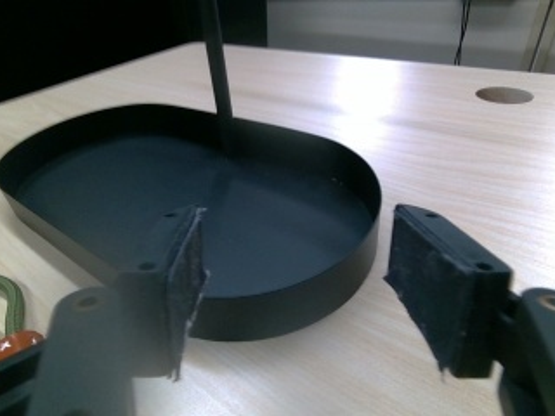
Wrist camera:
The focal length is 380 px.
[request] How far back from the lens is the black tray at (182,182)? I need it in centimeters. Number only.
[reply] 28.3
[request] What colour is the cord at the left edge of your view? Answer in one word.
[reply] Green
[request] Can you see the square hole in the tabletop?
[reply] The hole I can see in the tabletop is round, not square.
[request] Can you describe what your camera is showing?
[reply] My gripper's two fingers are in front of an empty, round-ended container with an upright rod, sitting on a table, with part of a cord at the left edge.
